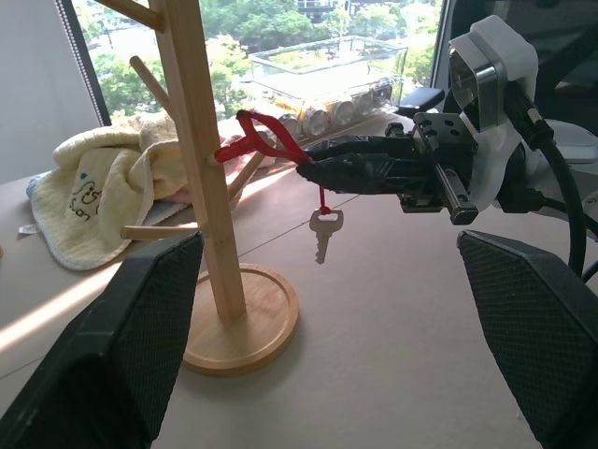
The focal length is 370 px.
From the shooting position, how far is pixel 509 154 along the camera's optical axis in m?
0.202

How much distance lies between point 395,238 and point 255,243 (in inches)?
6.84

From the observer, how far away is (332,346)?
0.330 meters

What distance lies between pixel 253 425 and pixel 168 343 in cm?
23.1

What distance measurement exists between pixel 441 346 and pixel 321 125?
1.711 feet

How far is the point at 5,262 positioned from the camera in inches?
17.46

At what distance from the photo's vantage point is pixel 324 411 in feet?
0.919

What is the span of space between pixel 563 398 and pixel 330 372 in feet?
0.859

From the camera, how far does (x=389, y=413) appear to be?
0.276 meters

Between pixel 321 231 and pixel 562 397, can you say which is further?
pixel 321 231

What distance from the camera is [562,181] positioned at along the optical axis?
168 mm

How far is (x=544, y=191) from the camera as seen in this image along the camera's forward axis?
0.235m

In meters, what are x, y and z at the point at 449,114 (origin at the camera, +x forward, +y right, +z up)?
(0.236, 0.097, 0.072)

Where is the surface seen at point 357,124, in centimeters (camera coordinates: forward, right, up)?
(82.4, 13.0, 22.6)

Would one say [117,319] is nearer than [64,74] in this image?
Yes

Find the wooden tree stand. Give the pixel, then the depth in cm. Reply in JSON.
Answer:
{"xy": [191, 150], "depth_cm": 24.3}

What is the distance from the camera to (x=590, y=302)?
0.209 feet

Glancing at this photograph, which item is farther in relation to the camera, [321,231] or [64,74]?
[64,74]
